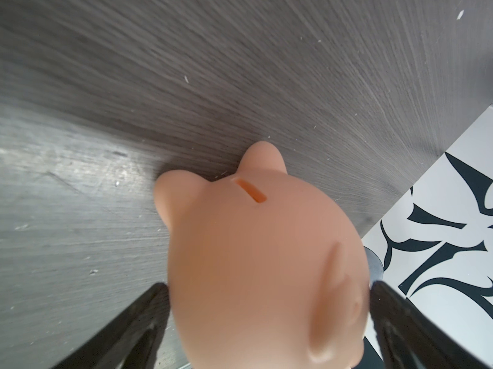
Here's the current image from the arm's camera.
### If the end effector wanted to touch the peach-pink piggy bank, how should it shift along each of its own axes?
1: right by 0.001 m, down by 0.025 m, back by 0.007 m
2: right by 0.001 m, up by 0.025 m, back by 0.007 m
2: right by 0.001 m, up by 0.025 m, back by 0.007 m

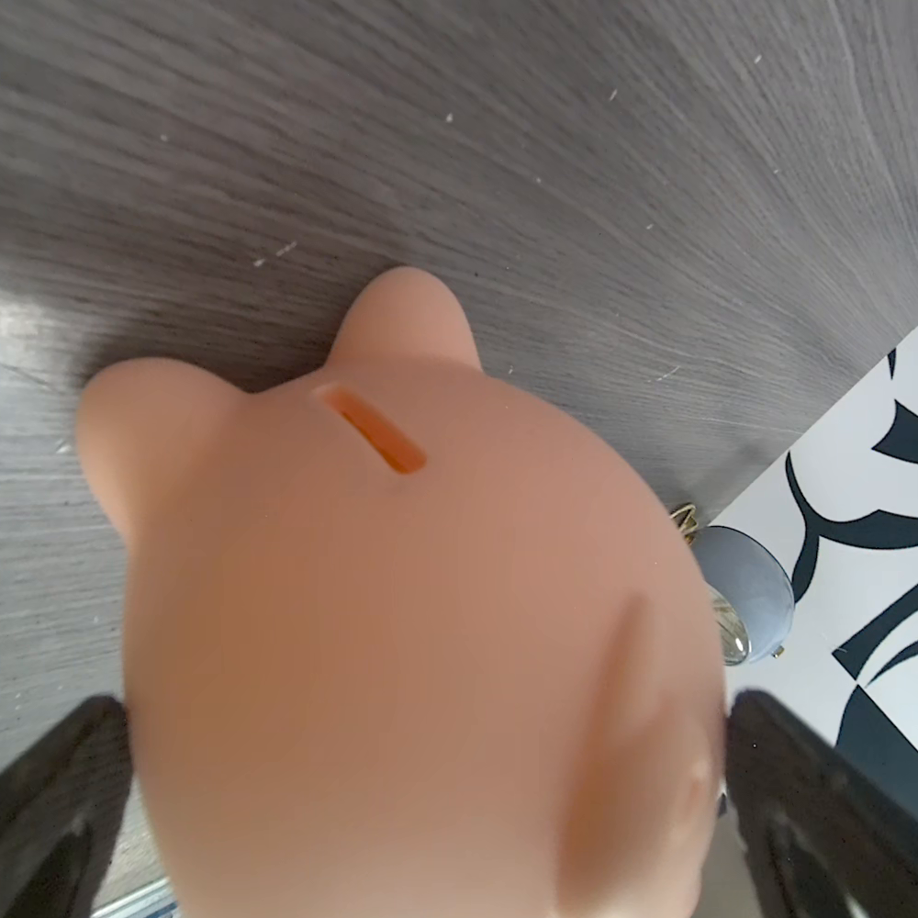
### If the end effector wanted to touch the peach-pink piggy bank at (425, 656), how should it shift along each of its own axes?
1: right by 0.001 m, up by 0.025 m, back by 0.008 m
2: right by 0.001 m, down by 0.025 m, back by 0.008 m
1: right by 0.001 m, up by 0.025 m, back by 0.008 m

